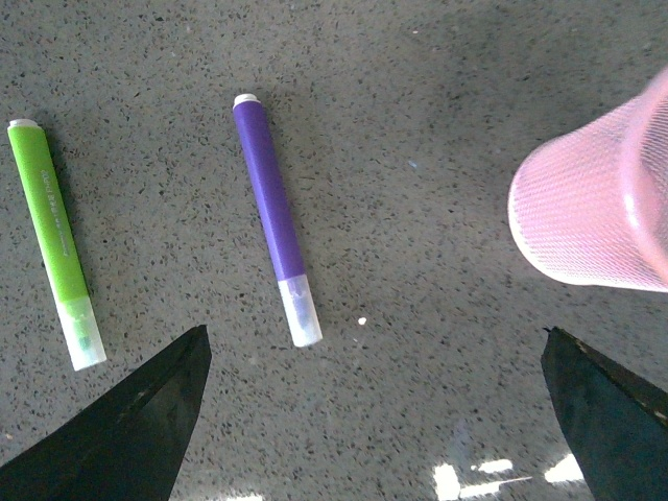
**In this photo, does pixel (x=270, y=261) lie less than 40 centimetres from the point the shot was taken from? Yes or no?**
yes

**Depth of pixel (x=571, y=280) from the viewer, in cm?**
20.2 centimetres

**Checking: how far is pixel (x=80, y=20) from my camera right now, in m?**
0.225 metres

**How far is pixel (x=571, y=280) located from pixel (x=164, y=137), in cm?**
22.1 centimetres

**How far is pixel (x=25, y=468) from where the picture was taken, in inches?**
2.3 inches

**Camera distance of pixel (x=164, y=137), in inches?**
8.7 inches

